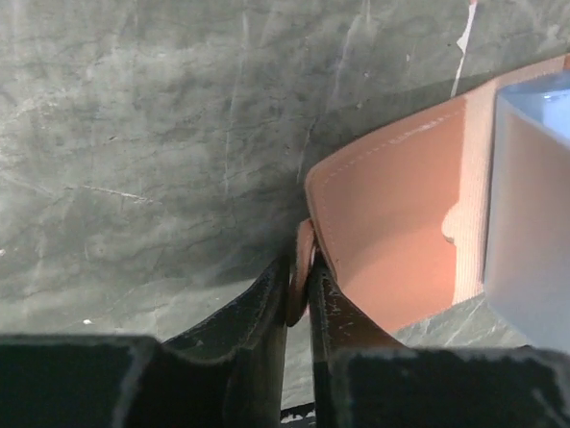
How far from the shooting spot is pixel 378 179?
13.8cm

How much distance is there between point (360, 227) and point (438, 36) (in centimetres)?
6.6

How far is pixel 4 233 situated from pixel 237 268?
0.069m

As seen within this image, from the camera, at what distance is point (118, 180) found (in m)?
0.121

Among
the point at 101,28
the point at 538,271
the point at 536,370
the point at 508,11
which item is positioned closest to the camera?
the point at 536,370

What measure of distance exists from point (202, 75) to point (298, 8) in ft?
0.100

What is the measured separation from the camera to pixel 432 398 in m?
0.030

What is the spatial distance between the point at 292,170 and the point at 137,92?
0.050 meters

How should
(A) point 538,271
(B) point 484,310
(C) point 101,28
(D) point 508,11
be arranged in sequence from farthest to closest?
(B) point 484,310
(A) point 538,271
(D) point 508,11
(C) point 101,28

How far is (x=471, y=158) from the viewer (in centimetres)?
14.5

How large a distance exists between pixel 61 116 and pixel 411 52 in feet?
0.320

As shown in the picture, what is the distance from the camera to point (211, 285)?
150mm

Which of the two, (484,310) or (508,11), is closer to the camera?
(508,11)

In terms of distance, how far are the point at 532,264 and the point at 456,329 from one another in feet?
0.239

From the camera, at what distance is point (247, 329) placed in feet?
0.277

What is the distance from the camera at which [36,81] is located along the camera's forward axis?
103 mm

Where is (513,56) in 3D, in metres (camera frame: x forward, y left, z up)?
(0.130, -0.075, 0.052)

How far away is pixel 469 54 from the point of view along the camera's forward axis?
0.126 meters

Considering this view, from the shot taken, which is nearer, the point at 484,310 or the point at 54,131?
the point at 54,131

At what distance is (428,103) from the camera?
132mm

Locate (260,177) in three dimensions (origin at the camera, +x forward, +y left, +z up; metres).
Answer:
(0.131, 0.007, 0.011)

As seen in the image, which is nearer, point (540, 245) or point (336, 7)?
point (336, 7)

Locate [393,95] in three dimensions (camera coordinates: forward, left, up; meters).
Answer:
(0.127, -0.034, 0.037)
